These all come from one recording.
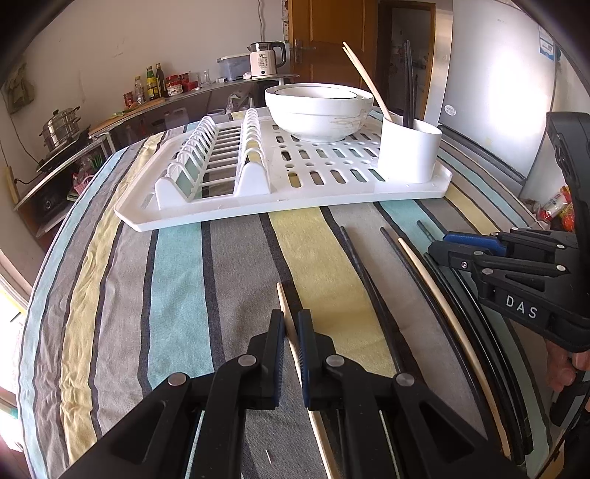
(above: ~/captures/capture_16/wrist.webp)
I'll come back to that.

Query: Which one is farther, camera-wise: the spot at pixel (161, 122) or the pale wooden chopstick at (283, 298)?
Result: The spot at pixel (161, 122).
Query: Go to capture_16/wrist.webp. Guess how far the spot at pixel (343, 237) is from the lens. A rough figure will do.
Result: ~17 cm.
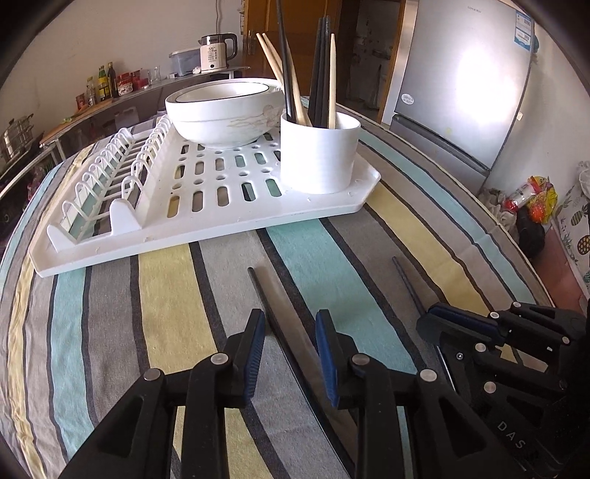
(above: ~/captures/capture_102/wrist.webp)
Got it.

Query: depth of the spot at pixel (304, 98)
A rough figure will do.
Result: ~47 cm.
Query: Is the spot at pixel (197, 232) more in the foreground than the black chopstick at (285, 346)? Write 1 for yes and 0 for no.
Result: 0
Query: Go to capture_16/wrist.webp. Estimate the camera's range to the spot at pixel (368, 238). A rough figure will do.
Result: ~17 cm.
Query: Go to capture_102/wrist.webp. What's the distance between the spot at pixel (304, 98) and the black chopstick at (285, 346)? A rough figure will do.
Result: ~58 cm.
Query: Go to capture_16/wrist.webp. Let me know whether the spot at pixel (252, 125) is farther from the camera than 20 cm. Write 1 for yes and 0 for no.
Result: 1
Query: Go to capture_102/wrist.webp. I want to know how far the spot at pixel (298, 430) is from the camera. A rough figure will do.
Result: ~9 cm.
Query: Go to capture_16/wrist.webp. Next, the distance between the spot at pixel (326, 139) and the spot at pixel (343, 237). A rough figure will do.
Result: ~18 cm.
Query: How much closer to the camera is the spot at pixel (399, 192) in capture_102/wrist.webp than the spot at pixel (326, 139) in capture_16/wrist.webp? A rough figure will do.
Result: 5 cm.
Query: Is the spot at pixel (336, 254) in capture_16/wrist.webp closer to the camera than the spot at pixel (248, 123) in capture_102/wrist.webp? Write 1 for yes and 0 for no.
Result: 1
